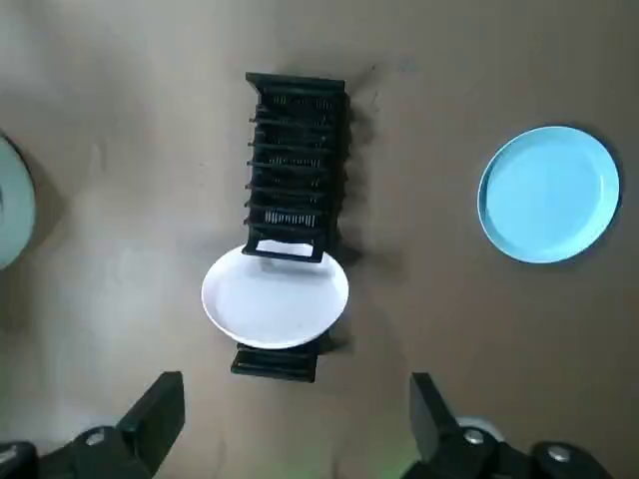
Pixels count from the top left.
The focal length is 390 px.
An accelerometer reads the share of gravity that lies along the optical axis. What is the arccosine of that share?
12 degrees
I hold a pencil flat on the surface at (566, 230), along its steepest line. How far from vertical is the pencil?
87 degrees
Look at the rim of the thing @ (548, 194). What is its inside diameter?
0.17 metres
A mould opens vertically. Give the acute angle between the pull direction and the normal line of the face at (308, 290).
64 degrees
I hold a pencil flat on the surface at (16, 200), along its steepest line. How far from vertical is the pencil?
8 degrees
